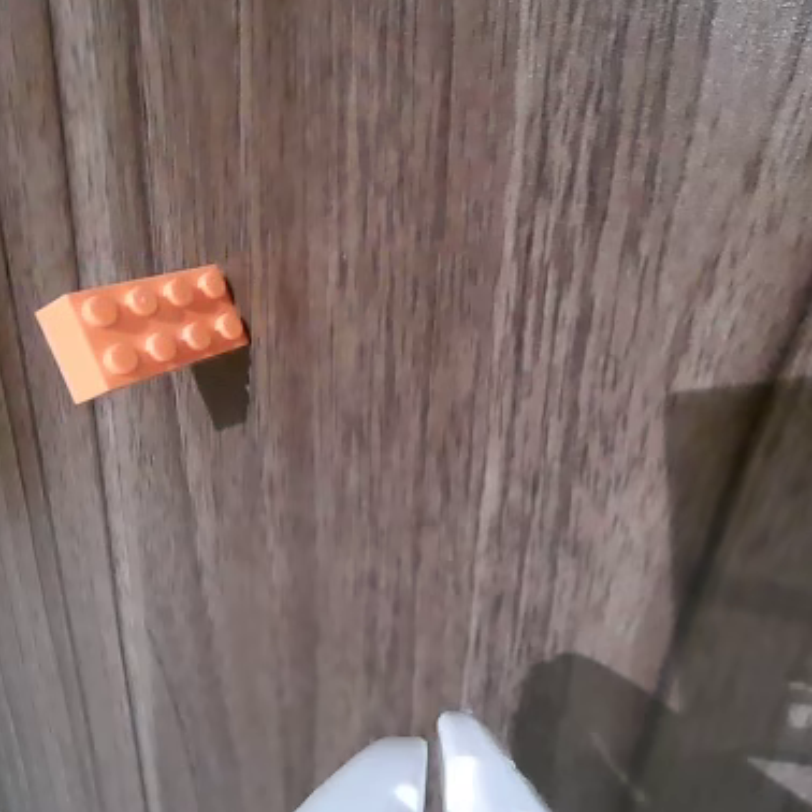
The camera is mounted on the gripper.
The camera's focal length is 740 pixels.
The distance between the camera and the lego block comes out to 121 millimeters.
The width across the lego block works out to 16 millimeters.
